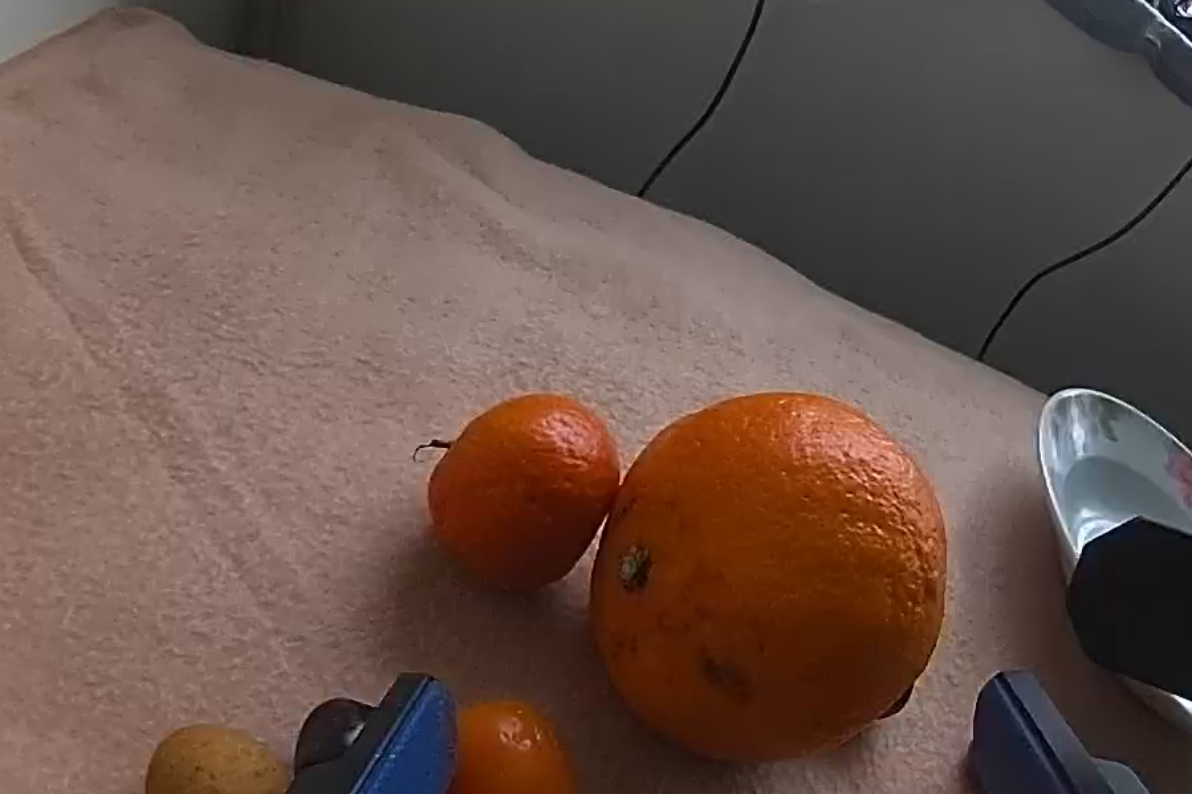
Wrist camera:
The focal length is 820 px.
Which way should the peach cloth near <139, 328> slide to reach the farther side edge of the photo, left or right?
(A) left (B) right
(B)
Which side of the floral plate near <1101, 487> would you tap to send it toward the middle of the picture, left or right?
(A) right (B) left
(A)
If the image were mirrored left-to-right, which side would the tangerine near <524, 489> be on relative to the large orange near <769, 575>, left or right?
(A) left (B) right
(B)
